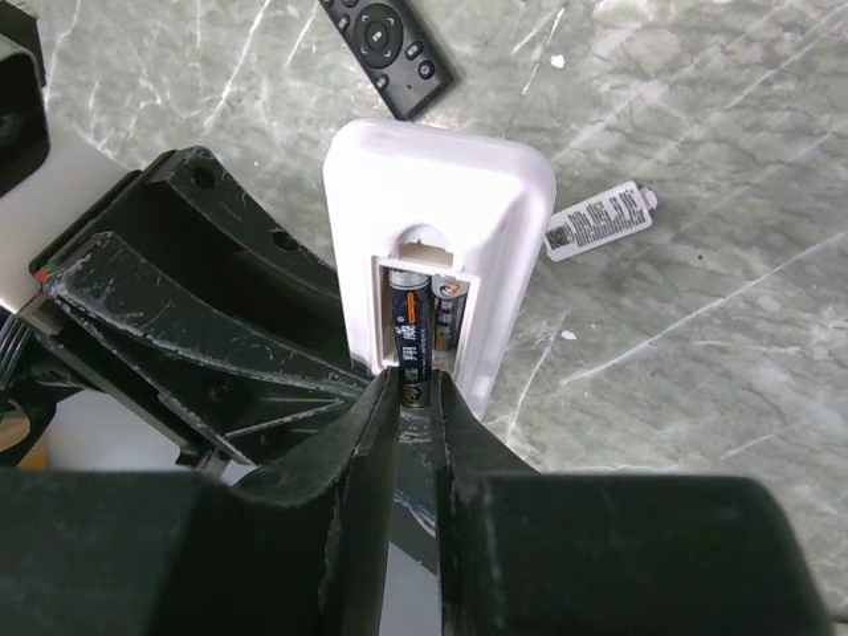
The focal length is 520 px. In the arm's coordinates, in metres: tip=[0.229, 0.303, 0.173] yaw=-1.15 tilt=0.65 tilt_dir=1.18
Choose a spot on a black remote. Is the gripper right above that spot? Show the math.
Black remote: at (404, 65)
Going straight down, the gripper lands at: (563, 243)
Offset right in the picture: about -0.086 m
Offset up in the picture: about 0.086 m
Picture right, in the arm's axes = (cos(yaw), sin(yaw)) = (cos(-1.15), sin(-1.15)) = (0.408, -0.913)
Picture up, in the arm's axes = (-sin(yaw), cos(yaw)) = (0.913, 0.408)
Move = offset right * picture right + offset up * picture up = -0.086 * (0.408, -0.913) + 0.086 * (0.913, 0.408) = (0.043, 0.114) m
Target = tip + move = (0.229, 0.303) + (0.043, 0.114) = (0.272, 0.417) m
Length of the move = sqrt(0.043^2 + 0.114^2) = 0.122 m
Lined up (within 0.02 m)? 0.122 >= 0.02, so no
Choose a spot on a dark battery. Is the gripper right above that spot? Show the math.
Dark battery: at (411, 285)
Going straight down, the gripper lands at: (563, 243)
Offset right in the picture: about 0.005 m, ignoring height (the point only appears left of the landing spot because of the viewpoint)
Offset up in the picture: about 0.033 m, ignoring height (the point only appears below the landing spot because of the viewpoint)
Picture right, in the arm's axes = (cos(yaw), sin(yaw)) = (cos(-1.15), sin(-1.15)) = (0.408, -0.913)
Picture up, in the arm's axes = (-sin(yaw), cos(yaw)) = (0.913, 0.408)
Move = offset right * picture right + offset up * picture up = 0.005 * (0.408, -0.913) + 0.033 * (0.913, 0.408) = (0.032, 0.009) m
Target = tip + move = (0.229, 0.303) + (0.032, 0.009) = (0.261, 0.312) m
Length of the move = sqrt(0.032^2 + 0.009^2) = 0.033 m
Lined up (within 0.02 m)? 0.033 >= 0.02, so no
